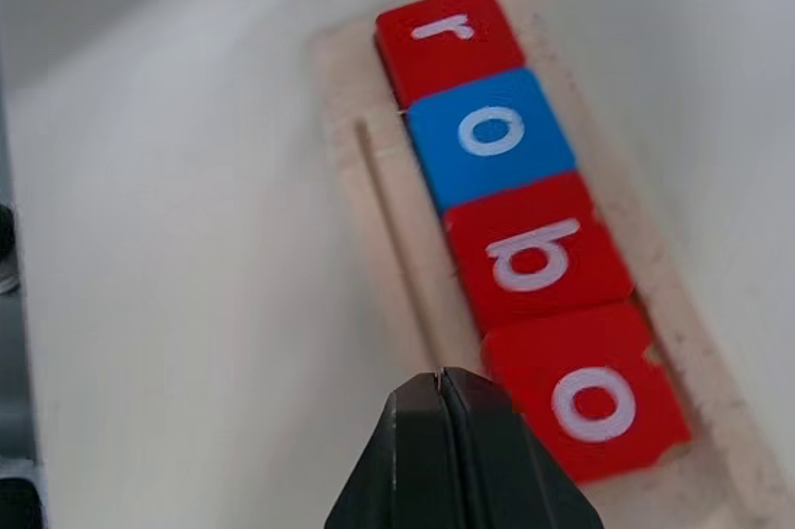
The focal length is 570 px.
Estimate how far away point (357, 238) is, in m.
0.13
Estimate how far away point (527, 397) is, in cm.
10.4
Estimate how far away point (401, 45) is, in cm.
14.2
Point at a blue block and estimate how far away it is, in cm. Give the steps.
Position in the image: (488, 136)
Edge pixels: (419, 160), (552, 115)
Size in the image = √((552 − 419)² + (160 − 115)²) = 140 px
Physical size ≈ 3.1 cm
Distance = focal length × physical size / size in the image = 570 × 3.1 / 140 = 12.6 cm
